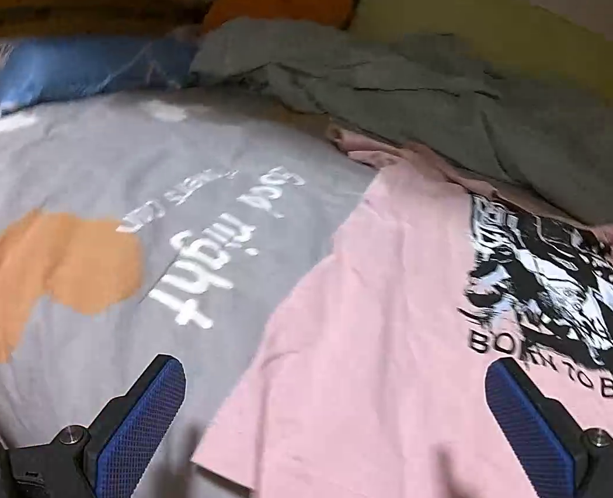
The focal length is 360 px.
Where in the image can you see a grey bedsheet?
[100,157]

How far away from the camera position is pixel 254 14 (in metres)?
0.871

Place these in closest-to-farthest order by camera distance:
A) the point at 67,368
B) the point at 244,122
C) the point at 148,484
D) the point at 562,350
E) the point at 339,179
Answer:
the point at 148,484 < the point at 67,368 < the point at 562,350 < the point at 339,179 < the point at 244,122

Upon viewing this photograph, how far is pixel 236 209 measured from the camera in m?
0.258

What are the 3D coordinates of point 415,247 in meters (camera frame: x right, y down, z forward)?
(0.083, -0.001, 0.263)

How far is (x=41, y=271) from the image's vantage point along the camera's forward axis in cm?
16.3

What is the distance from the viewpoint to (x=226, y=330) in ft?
0.550

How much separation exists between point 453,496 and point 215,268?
16.5 cm

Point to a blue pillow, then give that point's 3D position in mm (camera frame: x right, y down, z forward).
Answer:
(59, 63), at (-383, -281, 397)

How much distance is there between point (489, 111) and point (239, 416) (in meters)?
0.703

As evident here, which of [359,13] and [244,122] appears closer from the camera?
[244,122]

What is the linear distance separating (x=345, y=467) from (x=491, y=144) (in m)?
0.659

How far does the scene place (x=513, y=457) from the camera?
12.1cm

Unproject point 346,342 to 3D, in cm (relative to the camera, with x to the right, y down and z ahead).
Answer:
(1.9, 4.4, 16.6)

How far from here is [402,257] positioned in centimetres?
24.4

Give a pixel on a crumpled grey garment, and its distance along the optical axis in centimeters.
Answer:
[422,98], 67.6 centimeters

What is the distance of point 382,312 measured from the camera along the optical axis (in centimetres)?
19.0

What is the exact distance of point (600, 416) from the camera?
140mm

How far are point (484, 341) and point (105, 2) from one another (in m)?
1.056

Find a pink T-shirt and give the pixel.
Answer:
(393, 332)

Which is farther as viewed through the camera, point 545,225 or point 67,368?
point 545,225
